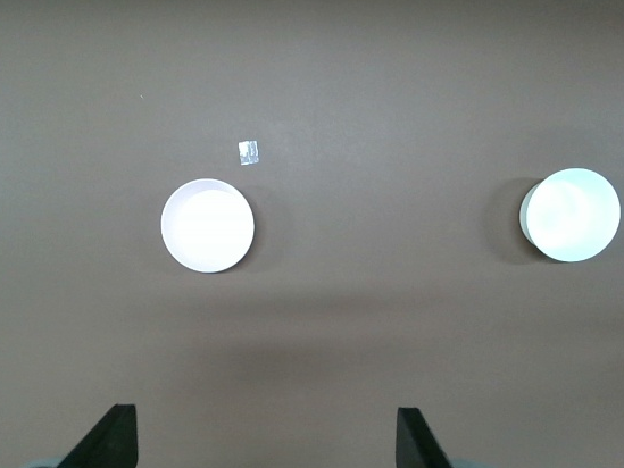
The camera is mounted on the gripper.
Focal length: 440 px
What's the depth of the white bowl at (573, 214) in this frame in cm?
59.8
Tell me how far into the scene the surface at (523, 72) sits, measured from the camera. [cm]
59.3
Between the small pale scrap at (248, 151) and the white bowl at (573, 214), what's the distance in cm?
44.3
